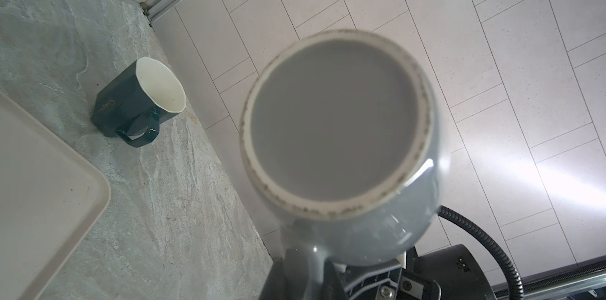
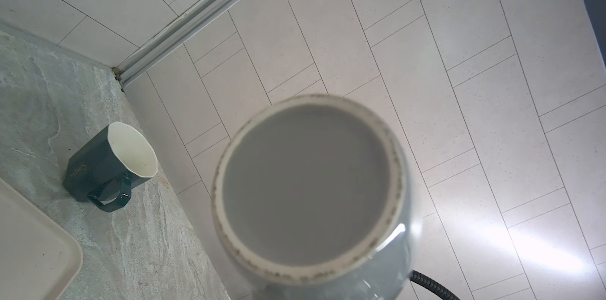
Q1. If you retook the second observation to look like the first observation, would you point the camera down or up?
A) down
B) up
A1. A

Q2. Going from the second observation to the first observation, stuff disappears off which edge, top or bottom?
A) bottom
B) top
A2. B

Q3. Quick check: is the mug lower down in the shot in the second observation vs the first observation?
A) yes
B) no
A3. A

